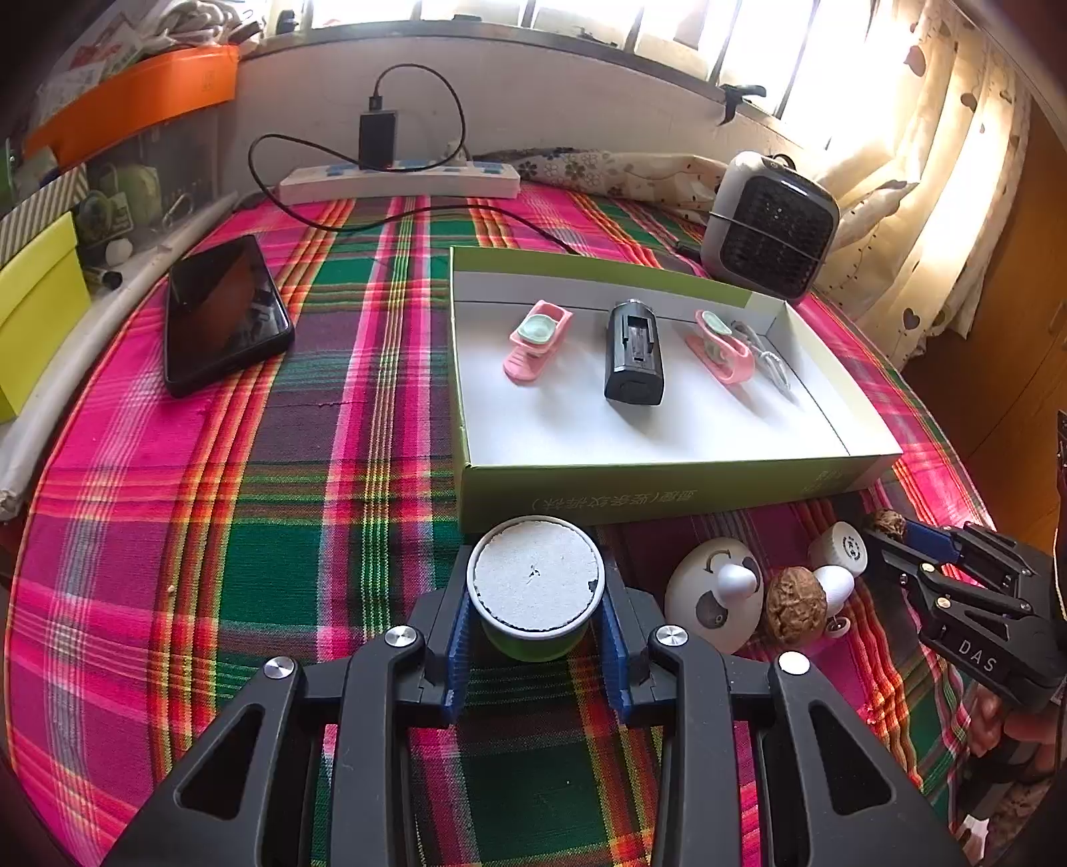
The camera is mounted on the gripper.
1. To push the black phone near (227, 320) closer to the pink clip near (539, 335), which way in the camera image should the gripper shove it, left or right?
right
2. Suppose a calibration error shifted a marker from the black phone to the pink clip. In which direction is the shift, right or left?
right
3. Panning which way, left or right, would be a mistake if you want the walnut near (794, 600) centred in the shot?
left
